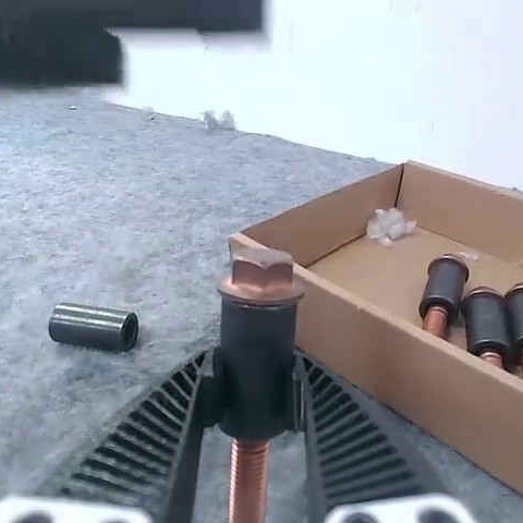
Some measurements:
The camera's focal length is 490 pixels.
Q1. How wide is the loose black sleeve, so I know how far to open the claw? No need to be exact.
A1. about 2 centimeters

